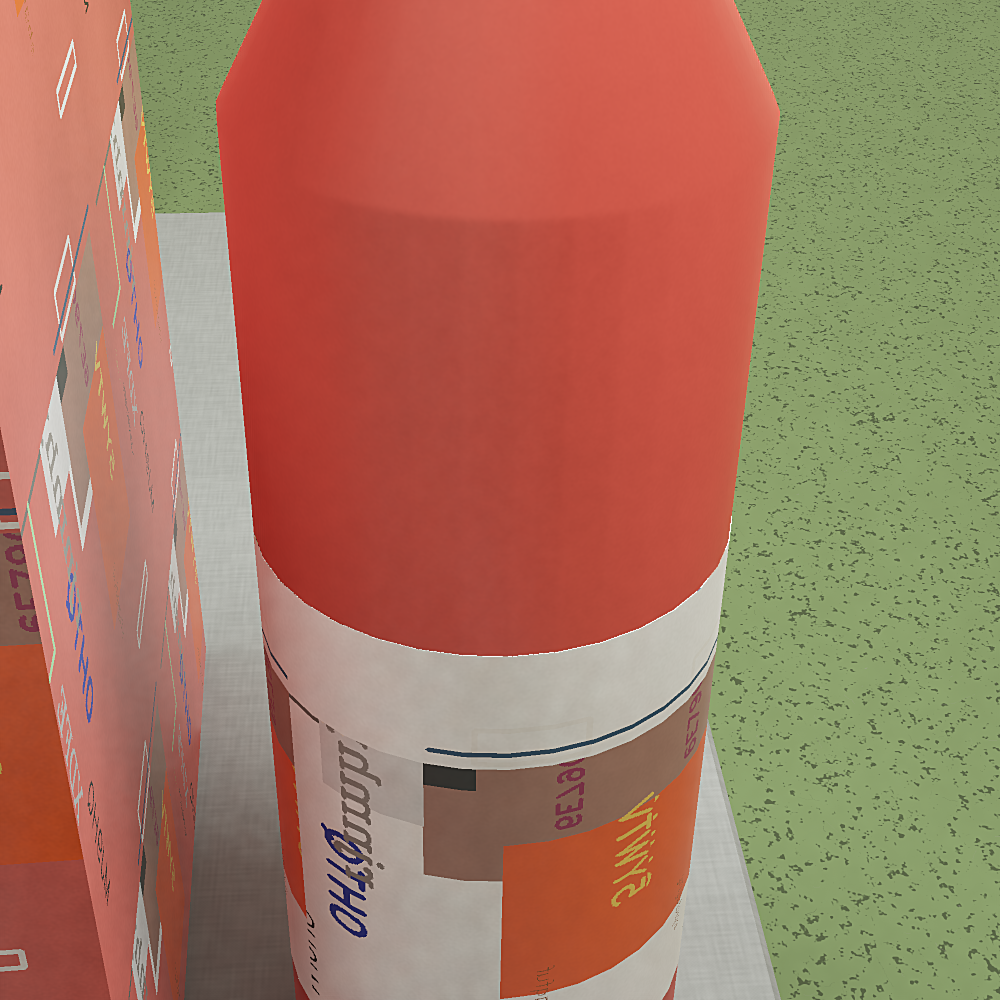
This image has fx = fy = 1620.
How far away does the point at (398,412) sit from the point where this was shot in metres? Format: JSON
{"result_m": 0.239}
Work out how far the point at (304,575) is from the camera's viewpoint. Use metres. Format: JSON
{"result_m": 0.270}
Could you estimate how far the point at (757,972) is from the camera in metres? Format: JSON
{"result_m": 0.403}
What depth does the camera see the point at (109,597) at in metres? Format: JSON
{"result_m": 0.303}
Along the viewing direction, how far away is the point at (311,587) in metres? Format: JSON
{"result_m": 0.270}
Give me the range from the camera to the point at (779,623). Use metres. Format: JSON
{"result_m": 1.627}
